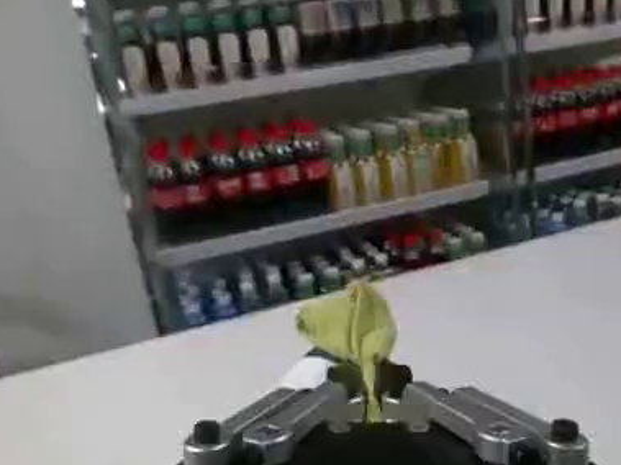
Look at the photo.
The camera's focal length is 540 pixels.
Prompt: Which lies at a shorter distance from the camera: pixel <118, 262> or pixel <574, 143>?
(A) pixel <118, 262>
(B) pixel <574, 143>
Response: B

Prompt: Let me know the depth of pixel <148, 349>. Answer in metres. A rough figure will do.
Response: 0.6 m

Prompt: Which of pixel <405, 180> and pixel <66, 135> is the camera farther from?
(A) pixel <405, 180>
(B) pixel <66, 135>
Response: B

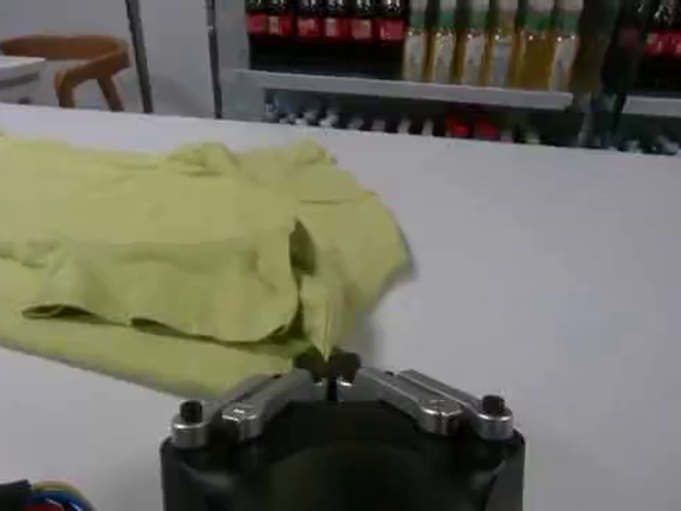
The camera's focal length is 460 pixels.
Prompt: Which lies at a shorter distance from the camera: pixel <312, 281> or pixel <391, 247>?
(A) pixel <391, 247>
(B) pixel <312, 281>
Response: B

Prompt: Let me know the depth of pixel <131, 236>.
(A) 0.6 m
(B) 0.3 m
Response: B

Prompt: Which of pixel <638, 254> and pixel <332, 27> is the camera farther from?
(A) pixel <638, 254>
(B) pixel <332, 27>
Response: B

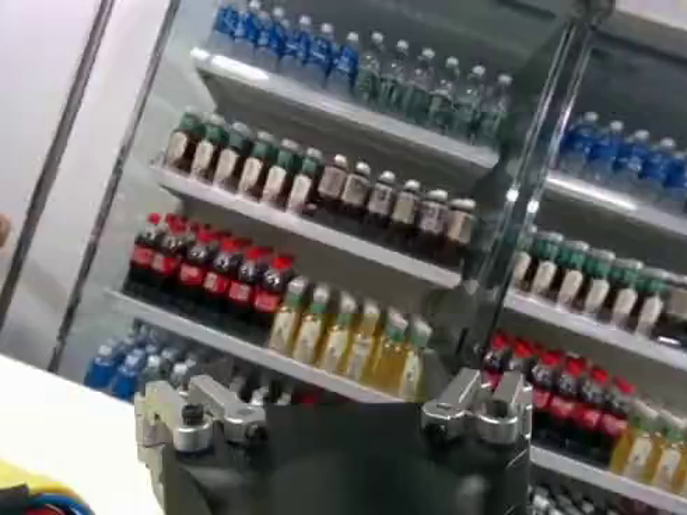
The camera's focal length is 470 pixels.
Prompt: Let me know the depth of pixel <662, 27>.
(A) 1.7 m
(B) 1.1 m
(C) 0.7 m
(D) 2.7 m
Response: B

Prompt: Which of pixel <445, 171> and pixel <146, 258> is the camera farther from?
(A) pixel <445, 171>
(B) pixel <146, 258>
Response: A

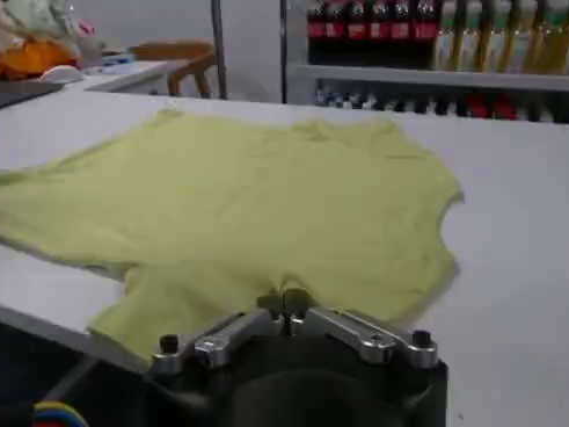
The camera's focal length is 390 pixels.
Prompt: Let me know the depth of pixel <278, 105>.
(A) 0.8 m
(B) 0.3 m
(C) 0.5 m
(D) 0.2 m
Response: A

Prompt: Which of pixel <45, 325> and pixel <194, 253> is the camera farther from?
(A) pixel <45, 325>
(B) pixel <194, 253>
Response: B

